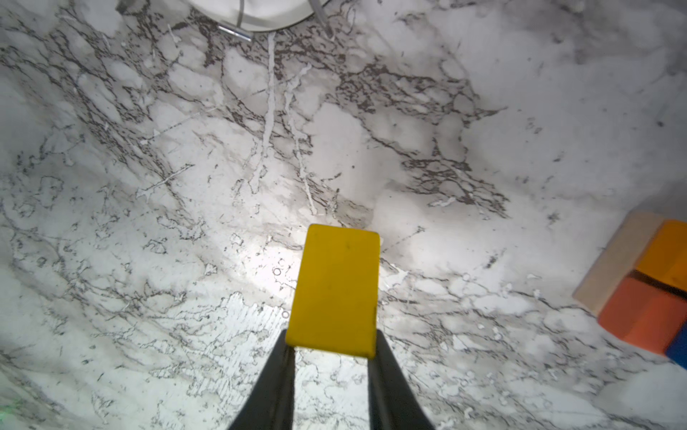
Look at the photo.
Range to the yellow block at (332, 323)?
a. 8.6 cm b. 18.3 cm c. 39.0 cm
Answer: a
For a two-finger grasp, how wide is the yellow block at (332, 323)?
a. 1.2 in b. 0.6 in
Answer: a
